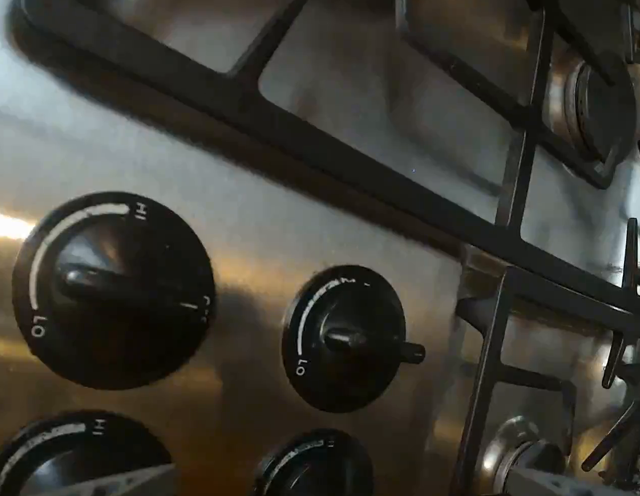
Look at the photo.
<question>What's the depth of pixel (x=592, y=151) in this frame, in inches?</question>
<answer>It's roughly 14 inches from the lens.</answer>
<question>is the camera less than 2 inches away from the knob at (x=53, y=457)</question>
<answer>No</answer>
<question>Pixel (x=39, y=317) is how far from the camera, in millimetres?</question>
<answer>Around 153 millimetres.</answer>
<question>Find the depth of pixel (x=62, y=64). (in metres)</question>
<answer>The depth is 0.17 metres.</answer>
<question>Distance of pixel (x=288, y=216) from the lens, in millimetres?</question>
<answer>About 211 millimetres.</answer>
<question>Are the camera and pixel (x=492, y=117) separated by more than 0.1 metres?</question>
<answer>Yes</answer>
